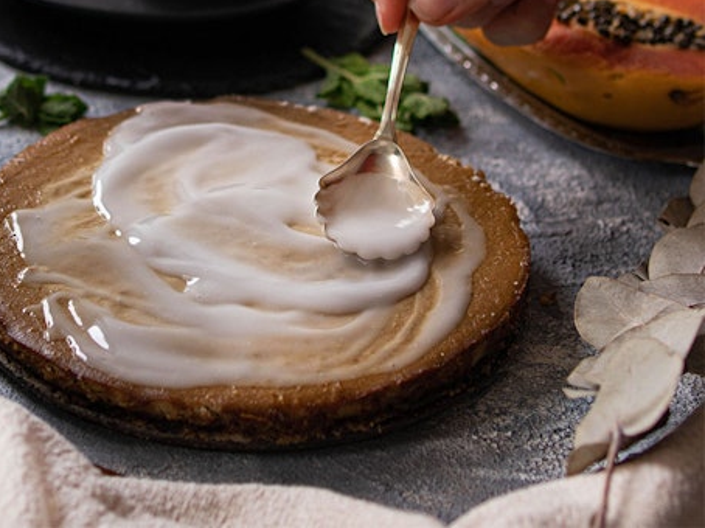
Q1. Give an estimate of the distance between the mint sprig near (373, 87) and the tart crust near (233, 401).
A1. ~25.8 centimeters

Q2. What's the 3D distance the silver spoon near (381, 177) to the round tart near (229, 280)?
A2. ~9.0 centimeters

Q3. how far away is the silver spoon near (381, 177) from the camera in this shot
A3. ~83.6 centimeters

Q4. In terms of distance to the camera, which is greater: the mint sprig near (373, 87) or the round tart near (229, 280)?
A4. the mint sprig

